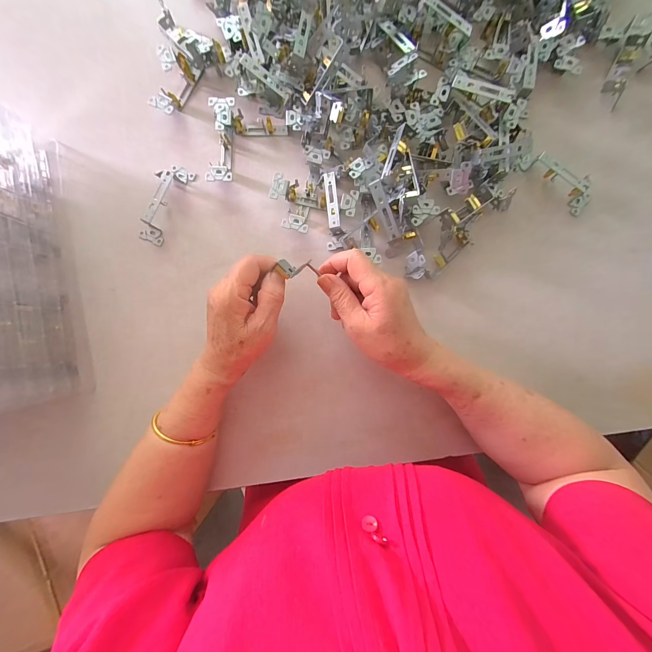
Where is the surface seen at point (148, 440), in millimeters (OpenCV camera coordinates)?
(-185, 119, 295)

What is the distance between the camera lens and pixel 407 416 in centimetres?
35.8

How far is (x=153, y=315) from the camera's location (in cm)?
36.9

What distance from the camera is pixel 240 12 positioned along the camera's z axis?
0.342 meters

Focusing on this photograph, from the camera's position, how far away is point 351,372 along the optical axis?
35.7 cm

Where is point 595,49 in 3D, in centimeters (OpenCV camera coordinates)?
(34.7, -35.6, 36.5)

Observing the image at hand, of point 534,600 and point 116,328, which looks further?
point 116,328

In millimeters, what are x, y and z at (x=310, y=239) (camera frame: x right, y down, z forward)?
(-20, -112, 368)

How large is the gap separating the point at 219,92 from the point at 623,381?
0.644m

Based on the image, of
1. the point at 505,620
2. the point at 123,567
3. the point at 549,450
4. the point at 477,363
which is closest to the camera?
the point at 505,620

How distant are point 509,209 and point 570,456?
28.9 cm

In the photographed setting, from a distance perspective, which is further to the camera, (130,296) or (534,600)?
(130,296)

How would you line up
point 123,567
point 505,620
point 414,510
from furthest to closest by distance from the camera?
1. point 123,567
2. point 414,510
3. point 505,620

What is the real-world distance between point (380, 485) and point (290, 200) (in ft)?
1.099

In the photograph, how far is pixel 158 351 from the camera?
0.369 meters

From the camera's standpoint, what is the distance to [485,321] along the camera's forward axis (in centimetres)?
35.7

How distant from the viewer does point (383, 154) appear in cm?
34.1

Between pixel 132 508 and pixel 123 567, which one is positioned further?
pixel 132 508

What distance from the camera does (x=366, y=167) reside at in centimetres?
34.1

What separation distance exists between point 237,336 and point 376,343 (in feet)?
0.433

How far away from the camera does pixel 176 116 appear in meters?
0.378

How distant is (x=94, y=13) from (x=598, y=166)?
0.695 m

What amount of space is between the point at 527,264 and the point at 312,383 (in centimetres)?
31.0
